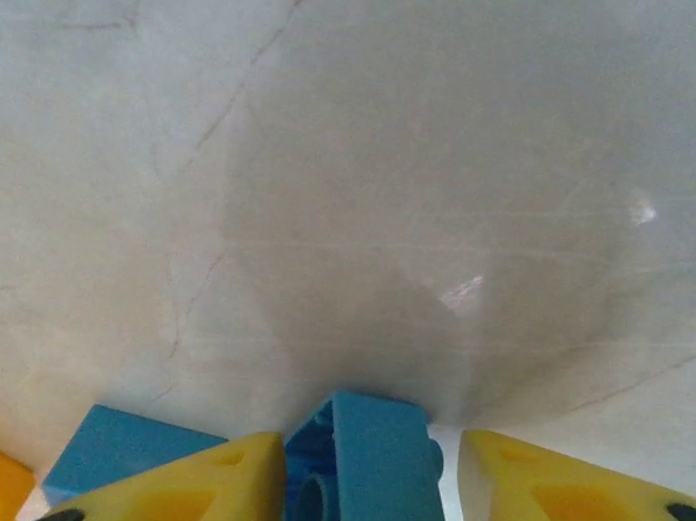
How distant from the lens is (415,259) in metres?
0.07

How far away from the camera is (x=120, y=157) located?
0.07 meters

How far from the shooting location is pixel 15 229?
0.255 ft

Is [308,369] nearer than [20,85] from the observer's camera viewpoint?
No

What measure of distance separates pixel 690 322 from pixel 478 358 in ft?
0.10

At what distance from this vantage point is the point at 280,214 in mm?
68

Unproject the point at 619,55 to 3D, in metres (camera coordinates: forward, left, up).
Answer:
(0.049, -0.027, 0.021)

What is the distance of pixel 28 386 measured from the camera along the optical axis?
0.11m

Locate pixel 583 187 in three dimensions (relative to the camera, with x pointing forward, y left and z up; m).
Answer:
(0.058, -0.028, 0.009)

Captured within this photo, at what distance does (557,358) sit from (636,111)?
0.04 meters

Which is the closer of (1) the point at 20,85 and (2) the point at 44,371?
(1) the point at 20,85

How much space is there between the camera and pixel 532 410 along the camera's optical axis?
3.41 inches

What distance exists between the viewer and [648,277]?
65mm

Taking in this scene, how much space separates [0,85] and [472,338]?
73mm

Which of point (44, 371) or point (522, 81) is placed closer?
point (522, 81)

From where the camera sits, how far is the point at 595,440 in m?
0.09

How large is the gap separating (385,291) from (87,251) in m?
0.05

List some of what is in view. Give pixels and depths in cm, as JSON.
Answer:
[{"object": "neighbour brick", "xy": [118, 450], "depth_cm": 10.2}, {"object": "blue brick", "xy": [362, 488], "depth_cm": 7.1}]
